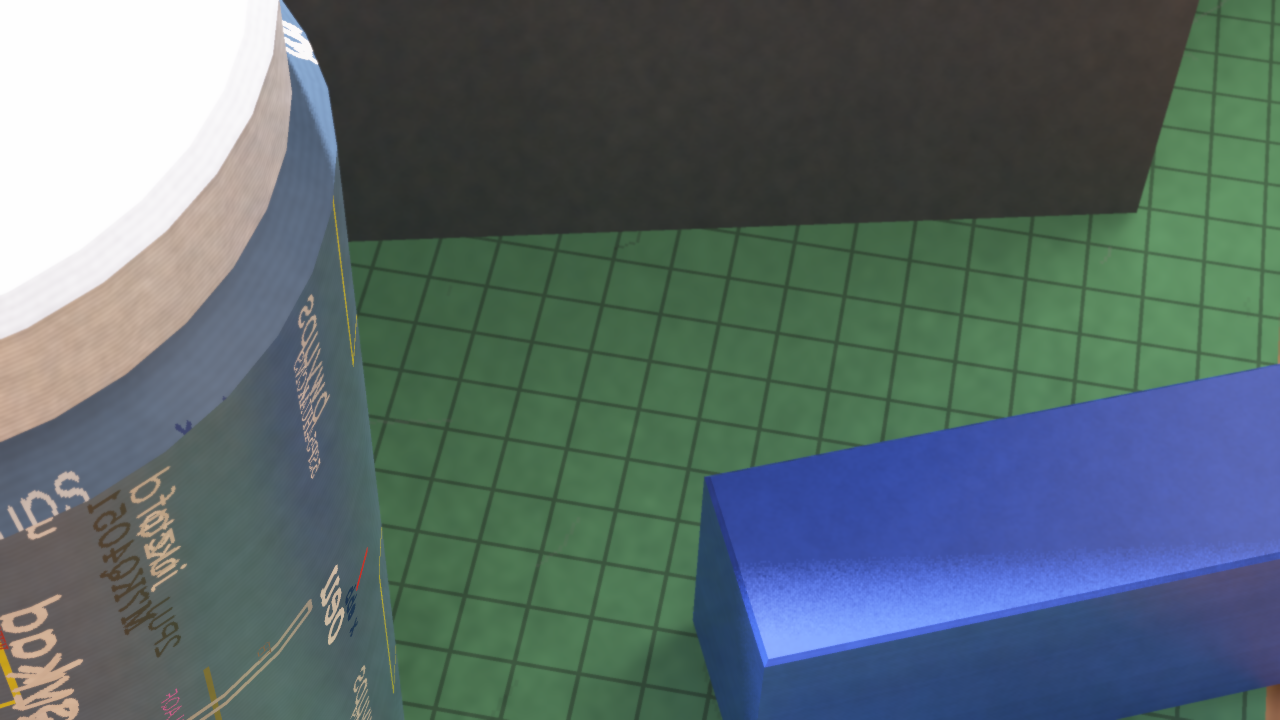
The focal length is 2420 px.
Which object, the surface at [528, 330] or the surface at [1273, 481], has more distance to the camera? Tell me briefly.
The farther one is the surface at [528, 330].
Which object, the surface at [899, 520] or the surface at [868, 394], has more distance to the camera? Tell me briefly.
The farther one is the surface at [868, 394].
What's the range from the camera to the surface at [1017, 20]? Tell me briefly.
The depth is 12.9 inches.
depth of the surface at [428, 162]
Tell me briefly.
It's about 13.5 inches away.
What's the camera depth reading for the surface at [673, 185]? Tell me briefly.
I'd say 13.8 inches.
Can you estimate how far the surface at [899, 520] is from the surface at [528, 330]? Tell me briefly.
I get 3.1 inches.
